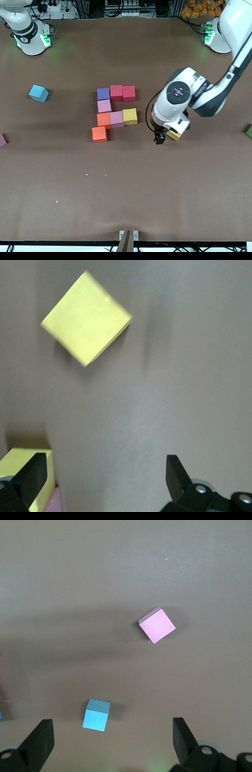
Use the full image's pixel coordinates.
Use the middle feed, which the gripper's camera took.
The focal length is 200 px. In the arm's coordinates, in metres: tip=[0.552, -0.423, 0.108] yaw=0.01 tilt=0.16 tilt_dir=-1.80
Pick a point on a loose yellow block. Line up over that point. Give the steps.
Loose yellow block: pixel (86, 325)
Spot straight below the gripper: (115, 414)
Gap right in the image ≈ -0.021 m
Gap up in the image ≈ 0.111 m
Image right, in the arm's axes = (cos(yaw), sin(yaw)) = (cos(0.01), sin(0.01)) = (1.000, 0.010)
Image up, in the arm's axes = (-sin(yaw), cos(yaw)) = (-0.010, 1.000)
Move = gap right * image right + gap up * image up = -0.021 * (1.000, 0.010) + 0.111 * (-0.010, 1.000) = (-0.022, 0.111) m
New position = tip + move = (0.552, -0.423) + (-0.022, 0.111) = (0.530, -0.312) m
Length of the move = sqrt((-0.022)^2 + 0.111^2) = 0.113 m
Lined up before the move (within 0.02 m)? 0.113 >= 0.02, so no
